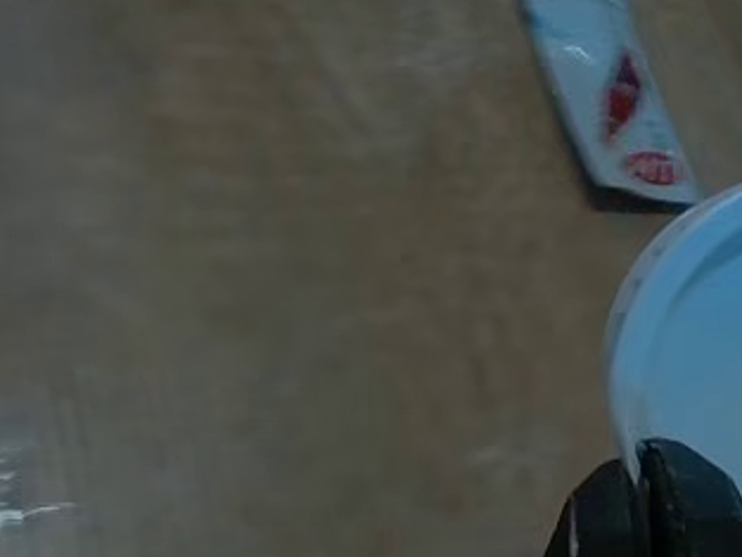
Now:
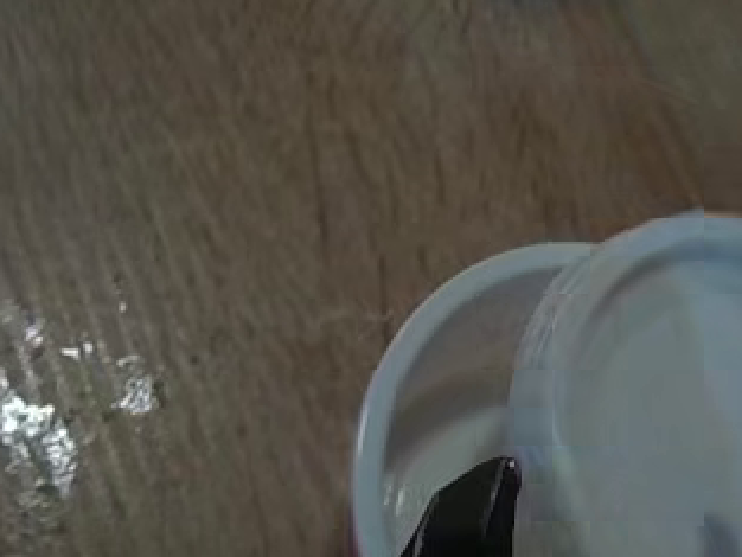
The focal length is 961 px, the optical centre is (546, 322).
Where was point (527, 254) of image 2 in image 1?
hidden
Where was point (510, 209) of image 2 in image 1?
hidden
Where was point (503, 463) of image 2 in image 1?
on the gripper
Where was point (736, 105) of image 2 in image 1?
out of view
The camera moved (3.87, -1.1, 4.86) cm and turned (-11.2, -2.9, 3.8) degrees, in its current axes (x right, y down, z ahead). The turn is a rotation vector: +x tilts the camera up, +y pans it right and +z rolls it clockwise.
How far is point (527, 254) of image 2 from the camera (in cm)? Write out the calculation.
In image 1: hidden, so can't triangulate
Estimated depth ≈ 17.6 cm
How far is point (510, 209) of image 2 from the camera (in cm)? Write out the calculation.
In image 1: hidden, so can't triangulate
Estimated depth ≈ 20.6 cm
